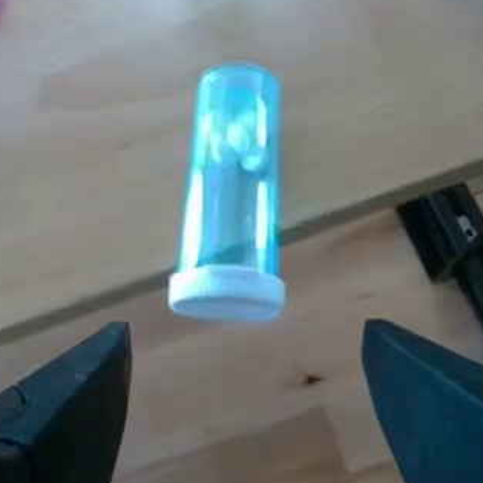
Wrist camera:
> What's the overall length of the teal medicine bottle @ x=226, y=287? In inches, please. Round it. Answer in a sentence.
The physical length of the teal medicine bottle @ x=226, y=287 comes to roughly 3 in.
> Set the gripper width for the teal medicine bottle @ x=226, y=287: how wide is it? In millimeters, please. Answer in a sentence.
The teal medicine bottle @ x=226, y=287 is roughly 23 mm across.
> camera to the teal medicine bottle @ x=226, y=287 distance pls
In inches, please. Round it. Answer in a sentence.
The teal medicine bottle @ x=226, y=287 is at a depth of 4 in.
